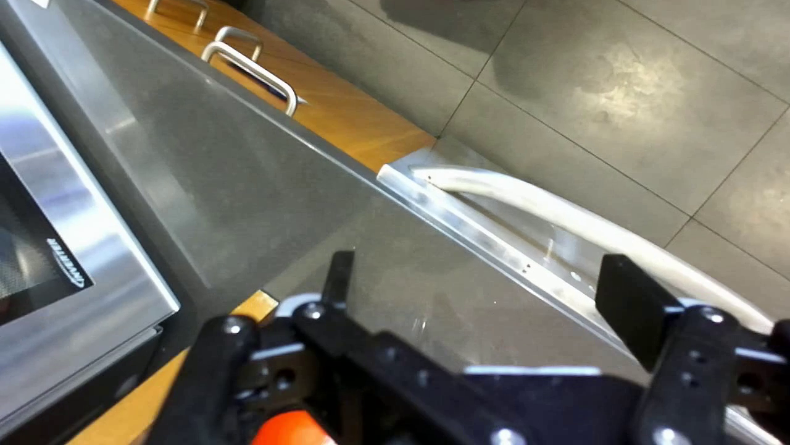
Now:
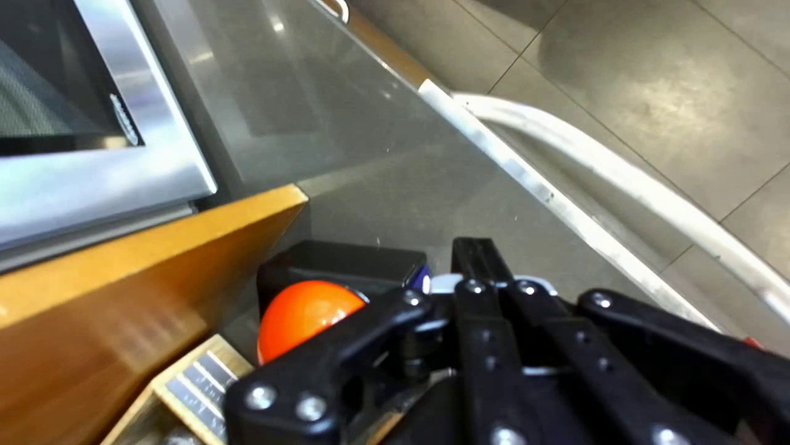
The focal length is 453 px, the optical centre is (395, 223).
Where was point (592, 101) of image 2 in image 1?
[552, 116]
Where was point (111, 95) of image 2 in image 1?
[48, 240]
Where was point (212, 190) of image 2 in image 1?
[175, 309]
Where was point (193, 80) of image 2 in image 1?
[140, 194]
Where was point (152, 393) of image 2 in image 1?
out of view
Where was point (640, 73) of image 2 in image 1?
[594, 84]
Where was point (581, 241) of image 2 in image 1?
[565, 319]
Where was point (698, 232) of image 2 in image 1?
[679, 278]
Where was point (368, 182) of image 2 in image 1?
hidden
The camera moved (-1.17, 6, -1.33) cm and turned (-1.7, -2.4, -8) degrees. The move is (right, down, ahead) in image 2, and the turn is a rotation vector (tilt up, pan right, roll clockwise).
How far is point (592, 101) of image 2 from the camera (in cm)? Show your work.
Match in image 1: (552, 116)
Lens distortion: small
Corrected for the turn = (552, 116) rotated by (1.7, 2.4, 8) degrees = (589, 125)
Disparity in y = 125 - 101 = 24 px
Pixels from centre = 125 - 223 = -98 px
Depth = (focal length · move down - pixels from centre · move ahead) / disparity = (453 · 6 - (-98) · (-1.33)) / 24 = (2718 - 130.34) / 24 = 2587.66 / 24 = 107.8 cm
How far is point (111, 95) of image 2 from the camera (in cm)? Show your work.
Match in image 1: (48, 240)
Lens distortion: small
Corrected for the turn = (48, 240) rotated by (1.7, 2.4, 8) degrees = (79, 181)
Disparity in y = 181 - 95 = 86 px
Pixels from centre = 181 - 223 = -42 px
Depth = (focal length · move down - pixels from centre · move ahead) / disparity = (453 · 6 - (-42) · (-1.33)) / 86 = (2718 - 55.86) / 86 = 2662.14 / 86 = 31.0 cm
